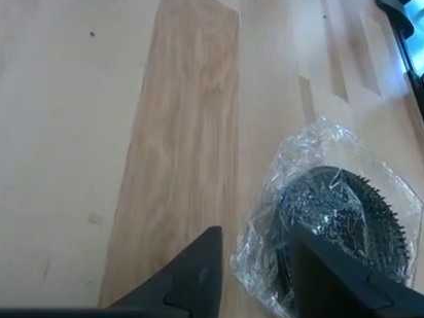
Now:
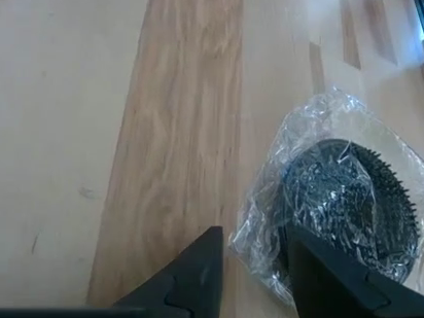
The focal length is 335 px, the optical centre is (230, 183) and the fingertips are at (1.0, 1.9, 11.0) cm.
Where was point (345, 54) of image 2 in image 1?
[333, 86]
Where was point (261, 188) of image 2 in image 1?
[259, 213]
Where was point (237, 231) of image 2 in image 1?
[237, 253]
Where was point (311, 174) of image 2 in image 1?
[305, 199]
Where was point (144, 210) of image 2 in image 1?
[149, 235]
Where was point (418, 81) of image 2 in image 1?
[401, 111]
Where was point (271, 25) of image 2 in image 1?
[263, 62]
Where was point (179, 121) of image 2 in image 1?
[181, 152]
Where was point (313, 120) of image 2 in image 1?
[305, 149]
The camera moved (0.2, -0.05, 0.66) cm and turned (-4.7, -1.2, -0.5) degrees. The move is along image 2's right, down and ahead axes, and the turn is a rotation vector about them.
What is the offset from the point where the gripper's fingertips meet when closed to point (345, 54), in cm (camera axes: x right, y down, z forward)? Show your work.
Same point in image 1: (333, 86)
Lens distortion: small
Corrected for the turn = (333, 86) rotated by (4.7, 1.2, 0.5) degrees = (345, 56)
Parallax in y = 56 - 54 = 2 px, too small to triangulate
Depth by eye ≈ 17.5 cm
Right of the camera = (x - centre x) × depth / focal length = (345 - 230) × 17.5 / 335 = 6.0 cm
Down from the camera = (y - centre y) × depth / focal length = (54 - 183) × 17.5 / 335 = -6.7 cm
Offset = (right, down, depth) - fingertips = (6.0, -6.7, 17.5) - (1.0, 1.9, 11.0) = (5.0, -8.6, 6.5) cm
Is that point where the fingertips would close? no
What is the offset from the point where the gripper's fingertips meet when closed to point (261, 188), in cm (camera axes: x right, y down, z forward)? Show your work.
Same point in image 1: (259, 213)
Lens distortion: small
Corrected for the turn = (259, 213) rotated by (4.7, 1.2, 0.5) degrees = (266, 186)
Parallax in x = 266 - 261 = 5 px, too small to triangulate
Depth by eye ≈ 11.6 cm
Right of the camera = (x - centre x) × depth / focal length = (261 - 230) × 11.6 / 335 = 1.1 cm
Down from the camera = (y - centre y) × depth / focal length = (188 - 183) × 11.6 / 335 = 0.2 cm
Offset = (right, down, depth) - fingertips = (1.1, 0.2, 11.6) - (1.0, 1.9, 11.0) = (0.1, -1.7, 0.6) cm
Is that point where the fingertips would close? maybe
